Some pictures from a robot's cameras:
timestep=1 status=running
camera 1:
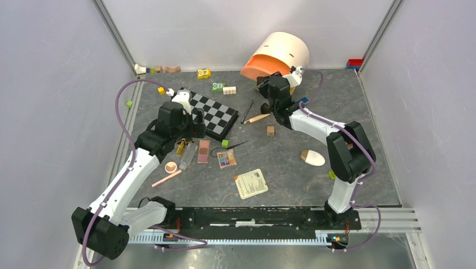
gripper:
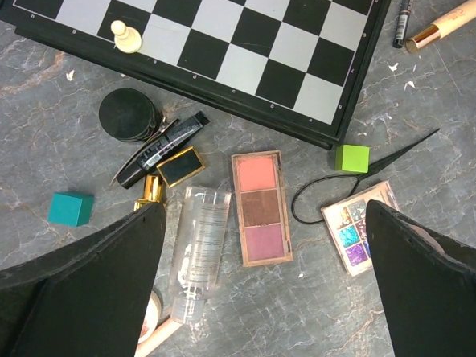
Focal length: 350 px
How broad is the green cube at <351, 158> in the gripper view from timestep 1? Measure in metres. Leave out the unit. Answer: 0.031
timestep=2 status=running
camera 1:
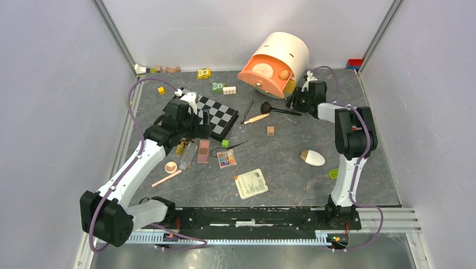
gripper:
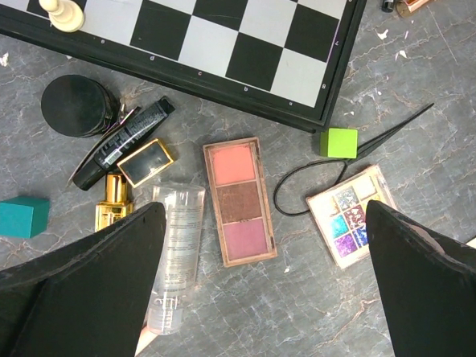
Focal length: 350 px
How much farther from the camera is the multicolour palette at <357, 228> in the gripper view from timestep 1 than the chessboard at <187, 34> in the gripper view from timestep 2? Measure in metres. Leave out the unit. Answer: 0.083
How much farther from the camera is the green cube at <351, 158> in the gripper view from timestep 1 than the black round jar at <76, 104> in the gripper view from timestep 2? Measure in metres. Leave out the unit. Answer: 0.072
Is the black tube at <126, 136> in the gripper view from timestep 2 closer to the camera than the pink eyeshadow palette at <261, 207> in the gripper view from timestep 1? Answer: yes
